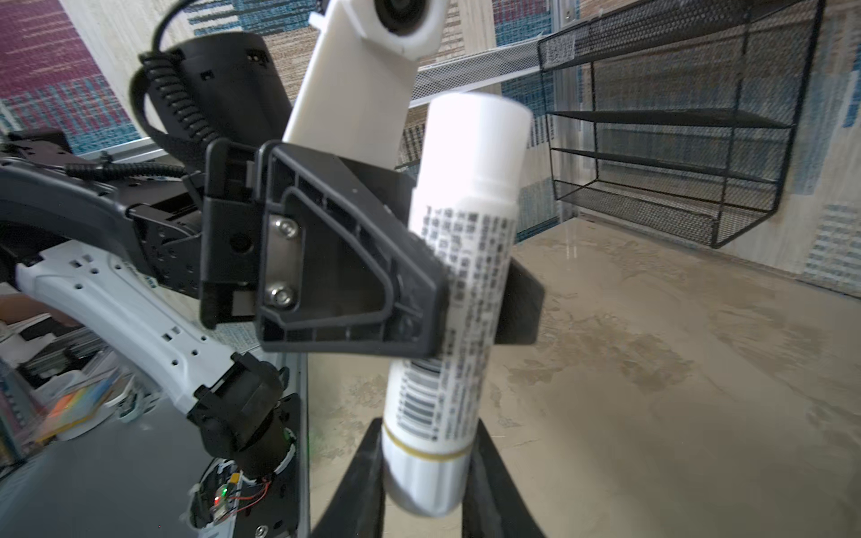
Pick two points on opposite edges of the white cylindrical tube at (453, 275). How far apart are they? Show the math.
Real size: about 8.7 cm
Opposite edges: (417, 513), (482, 93)
Size in the image = sqrt((482 - 417)^2 + (513 - 93)^2) = 425 px
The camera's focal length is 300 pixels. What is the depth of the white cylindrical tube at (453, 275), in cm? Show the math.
Depth = focal length * real size / size in the image = 300 * 8.7 / 425 = 6.1 cm
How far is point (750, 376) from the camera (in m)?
0.34
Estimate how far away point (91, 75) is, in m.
0.45
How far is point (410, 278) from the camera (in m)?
0.06
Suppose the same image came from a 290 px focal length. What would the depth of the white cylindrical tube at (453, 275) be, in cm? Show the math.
Depth = focal length * real size / size in the image = 290 * 8.7 / 425 = 5.9 cm
